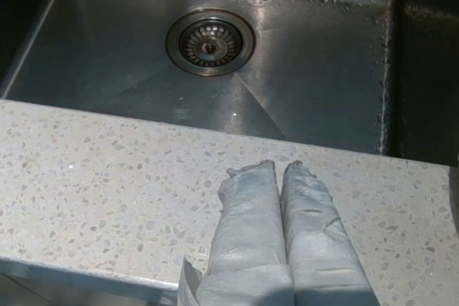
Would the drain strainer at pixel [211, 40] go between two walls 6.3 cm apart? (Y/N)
N

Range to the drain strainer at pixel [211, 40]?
60 cm

